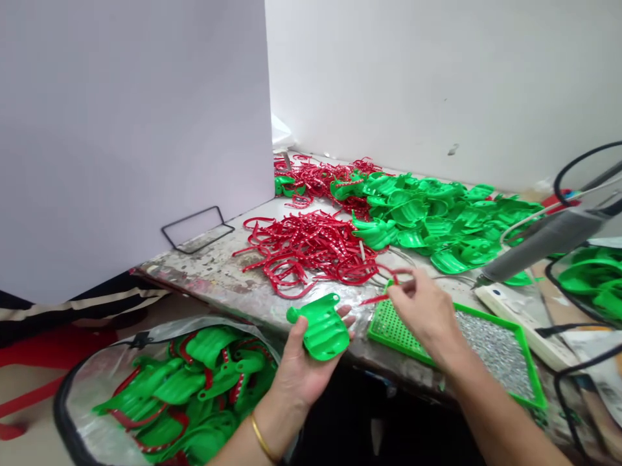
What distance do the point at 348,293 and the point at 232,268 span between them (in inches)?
10.50

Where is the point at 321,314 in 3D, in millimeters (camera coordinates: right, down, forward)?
(18, 179, 340)

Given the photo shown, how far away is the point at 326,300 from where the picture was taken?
0.349m

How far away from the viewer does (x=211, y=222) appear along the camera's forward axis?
1.861ft

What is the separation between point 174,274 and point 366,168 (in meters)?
1.047

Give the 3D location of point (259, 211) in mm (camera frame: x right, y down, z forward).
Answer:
(-167, -92, 677)

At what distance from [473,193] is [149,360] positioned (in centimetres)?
122.2

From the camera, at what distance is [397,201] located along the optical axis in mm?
627

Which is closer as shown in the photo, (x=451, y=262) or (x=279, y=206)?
(x=451, y=262)

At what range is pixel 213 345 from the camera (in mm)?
456

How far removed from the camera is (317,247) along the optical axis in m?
0.503

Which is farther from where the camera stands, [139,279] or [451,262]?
[139,279]

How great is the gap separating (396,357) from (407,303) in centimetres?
17.6

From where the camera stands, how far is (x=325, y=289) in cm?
43.4

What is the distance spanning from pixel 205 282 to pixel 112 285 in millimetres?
356

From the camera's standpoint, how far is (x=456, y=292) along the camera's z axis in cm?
45.6

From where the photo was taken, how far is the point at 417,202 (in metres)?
0.608

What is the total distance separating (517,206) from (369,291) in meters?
0.848

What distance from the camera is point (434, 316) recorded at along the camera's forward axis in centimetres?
23.3

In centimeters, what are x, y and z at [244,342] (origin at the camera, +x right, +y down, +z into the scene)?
(-15.5, 34.3, 49.2)
